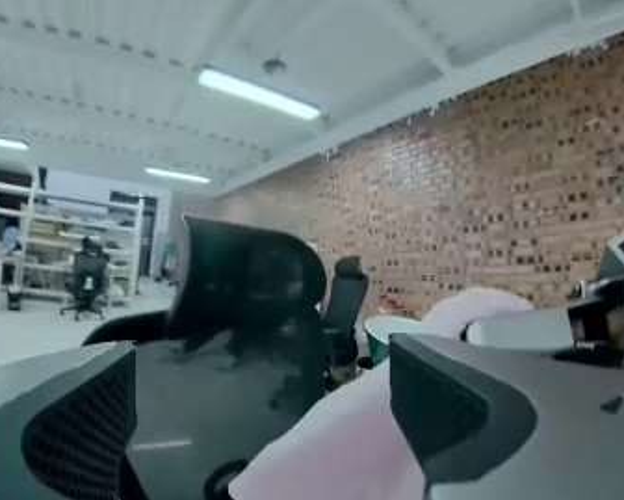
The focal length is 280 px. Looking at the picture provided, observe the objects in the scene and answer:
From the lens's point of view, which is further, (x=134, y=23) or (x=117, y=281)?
(x=117, y=281)

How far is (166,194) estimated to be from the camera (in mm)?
5224

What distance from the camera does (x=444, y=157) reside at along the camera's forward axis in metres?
2.181

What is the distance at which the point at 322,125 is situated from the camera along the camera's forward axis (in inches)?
139.10

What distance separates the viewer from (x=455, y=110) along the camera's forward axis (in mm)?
2089

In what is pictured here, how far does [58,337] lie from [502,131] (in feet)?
15.298

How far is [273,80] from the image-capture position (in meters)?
2.584

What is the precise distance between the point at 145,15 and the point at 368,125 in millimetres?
2385

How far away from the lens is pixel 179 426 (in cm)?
32.6

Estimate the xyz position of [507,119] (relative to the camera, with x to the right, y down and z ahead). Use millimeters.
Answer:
(1491, -898, 1773)

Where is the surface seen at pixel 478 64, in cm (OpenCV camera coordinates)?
(143.0, -145.4, 187.6)

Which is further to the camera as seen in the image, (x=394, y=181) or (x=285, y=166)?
(x=285, y=166)

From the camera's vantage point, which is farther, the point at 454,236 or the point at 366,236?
the point at 366,236

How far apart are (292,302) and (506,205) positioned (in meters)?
1.966

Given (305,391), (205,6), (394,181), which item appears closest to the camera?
(305,391)

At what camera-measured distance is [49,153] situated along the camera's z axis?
11.386 ft

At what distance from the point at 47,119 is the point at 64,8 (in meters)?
2.553

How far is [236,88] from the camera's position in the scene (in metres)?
2.027

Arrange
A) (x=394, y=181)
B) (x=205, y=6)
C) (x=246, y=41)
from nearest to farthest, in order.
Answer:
(x=205, y=6)
(x=246, y=41)
(x=394, y=181)

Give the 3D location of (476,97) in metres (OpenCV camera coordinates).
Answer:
(1.372, -1.168, 1.942)

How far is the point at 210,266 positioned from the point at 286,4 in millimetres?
2200

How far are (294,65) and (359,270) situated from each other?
1990 millimetres

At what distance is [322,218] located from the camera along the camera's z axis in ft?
11.073
